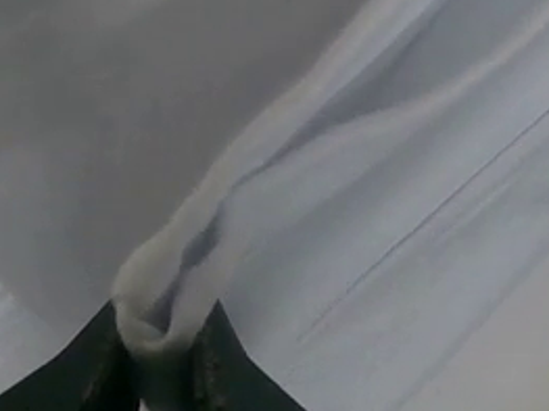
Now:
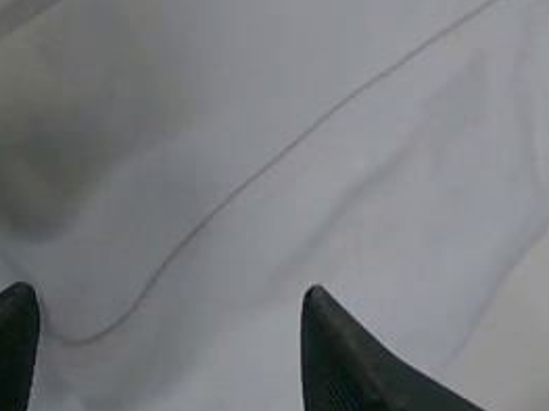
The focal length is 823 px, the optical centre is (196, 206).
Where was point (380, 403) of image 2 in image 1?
on the gripper
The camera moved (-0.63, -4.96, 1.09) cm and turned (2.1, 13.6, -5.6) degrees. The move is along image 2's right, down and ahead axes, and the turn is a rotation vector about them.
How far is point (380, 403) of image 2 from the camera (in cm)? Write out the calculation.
Match in image 1: it moves with the camera, so can't triangulate
Depth by eye ~ 9.1 cm
